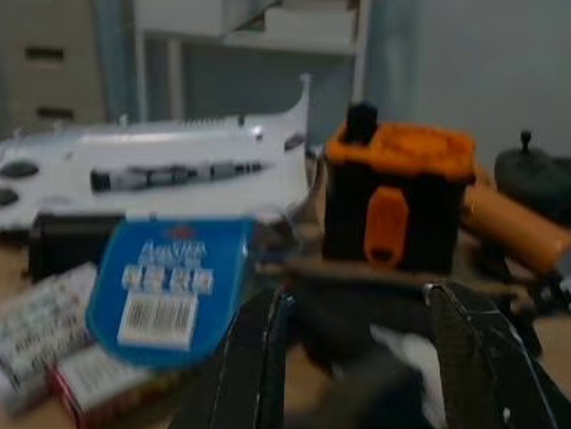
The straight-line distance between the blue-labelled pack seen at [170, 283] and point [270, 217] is 4.3 inches.
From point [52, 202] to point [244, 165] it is 5.7 inches.
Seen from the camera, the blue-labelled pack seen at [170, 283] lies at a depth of 10.9 inches.
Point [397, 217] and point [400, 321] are 3.0 inches apart.
